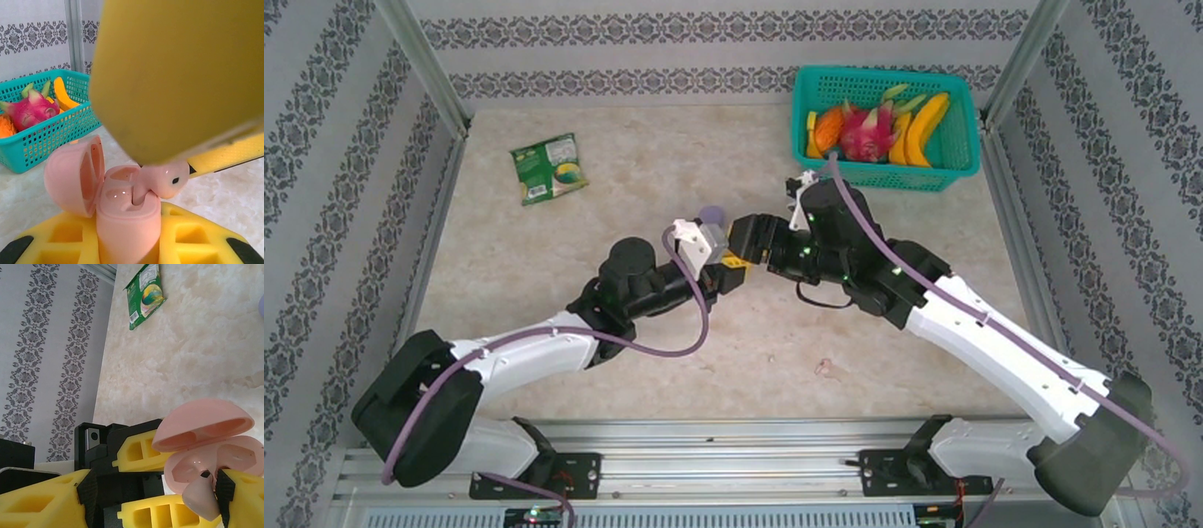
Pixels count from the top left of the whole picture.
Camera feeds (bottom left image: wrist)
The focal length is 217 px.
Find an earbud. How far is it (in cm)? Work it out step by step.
Position in the image: (202, 500)
Endpoints: (184, 502), (214, 494)
Span in the image = √((214 − 184)² + (502 − 494)²) = 31 px
Real span ≈ 1.3 cm
Depth = focal length × real span ÷ span in the image = 217 × 1.3 ÷ 31 = 9.1 cm
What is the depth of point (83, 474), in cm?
8.3
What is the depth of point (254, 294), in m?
0.354
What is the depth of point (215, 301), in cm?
41.1
